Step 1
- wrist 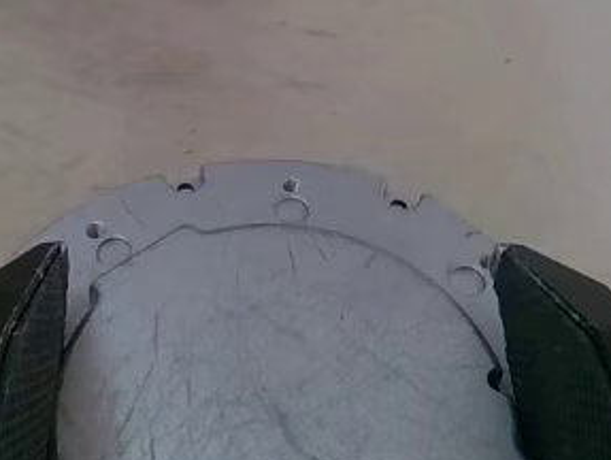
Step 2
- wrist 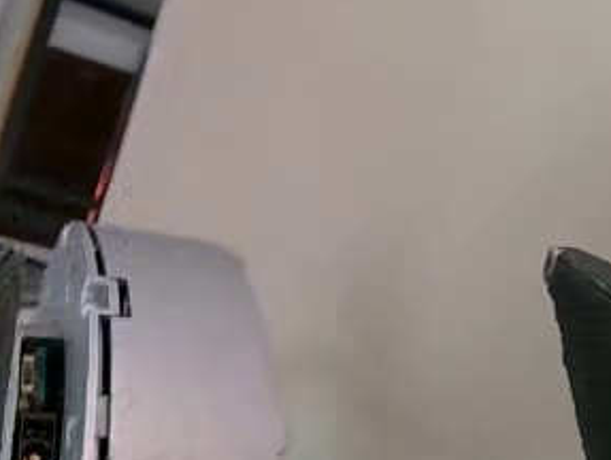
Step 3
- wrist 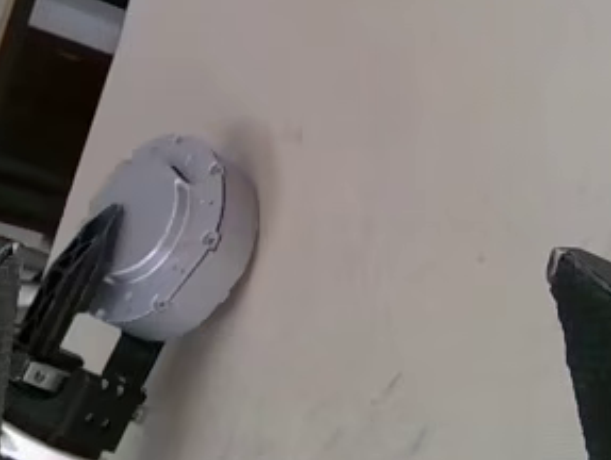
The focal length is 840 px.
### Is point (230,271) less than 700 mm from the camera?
Yes

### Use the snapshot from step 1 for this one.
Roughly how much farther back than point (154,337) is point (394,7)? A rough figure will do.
~105 mm

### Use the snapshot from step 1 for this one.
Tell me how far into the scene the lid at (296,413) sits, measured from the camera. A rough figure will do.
~94 mm

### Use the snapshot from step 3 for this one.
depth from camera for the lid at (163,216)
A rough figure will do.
~346 mm

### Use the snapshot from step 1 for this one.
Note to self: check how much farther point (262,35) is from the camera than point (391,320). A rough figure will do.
~91 mm

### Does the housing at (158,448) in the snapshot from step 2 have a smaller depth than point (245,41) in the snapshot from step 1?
Yes

